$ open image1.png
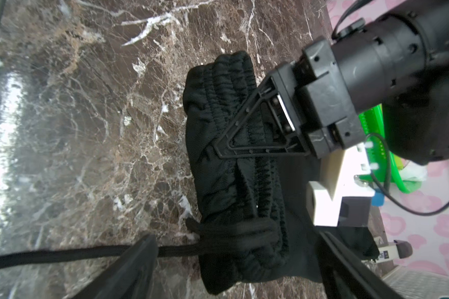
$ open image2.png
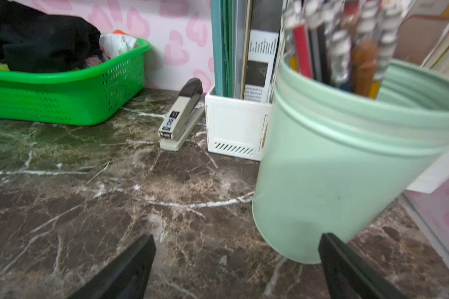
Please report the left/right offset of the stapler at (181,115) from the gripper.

9.0 centimetres to the left

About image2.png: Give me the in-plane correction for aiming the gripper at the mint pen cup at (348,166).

6.2 centimetres to the right, then 3.7 centimetres up

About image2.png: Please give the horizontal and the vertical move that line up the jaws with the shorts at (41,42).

28.0 centimetres to the left, then 10.4 centimetres up

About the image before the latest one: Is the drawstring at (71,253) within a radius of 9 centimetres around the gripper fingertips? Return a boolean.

false

